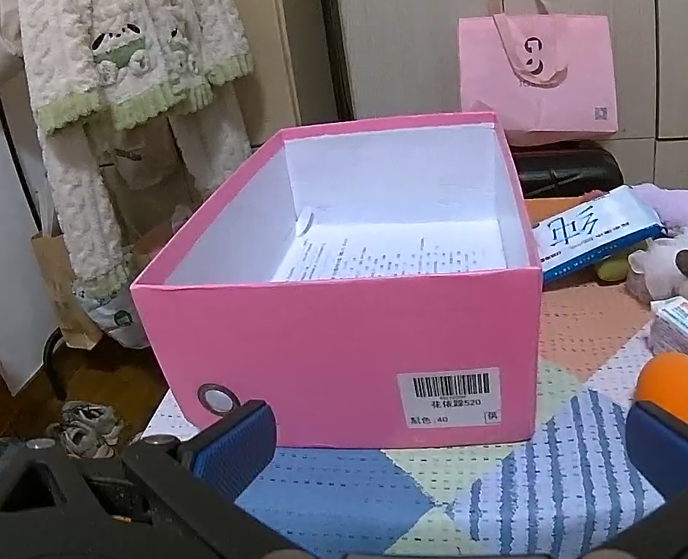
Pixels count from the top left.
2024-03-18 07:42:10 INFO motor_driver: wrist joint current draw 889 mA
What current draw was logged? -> 889 mA
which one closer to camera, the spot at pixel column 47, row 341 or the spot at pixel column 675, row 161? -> The spot at pixel column 675, row 161
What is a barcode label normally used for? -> Identifying a product by scanning
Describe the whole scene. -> An open, mostly empty box sits on a colourful patchwork-patterned cloth, with printed text visible inside it. Soft toys, a packet and an orange round object lie to the right, while fluffy clothing hangs at the left and a shopping bag stands at the back. Dark gripper parts show along the bottom edge.
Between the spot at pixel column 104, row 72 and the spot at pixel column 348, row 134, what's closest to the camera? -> The spot at pixel column 348, row 134
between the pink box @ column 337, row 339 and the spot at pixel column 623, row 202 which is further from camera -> The spot at pixel column 623, row 202
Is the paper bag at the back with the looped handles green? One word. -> Pink
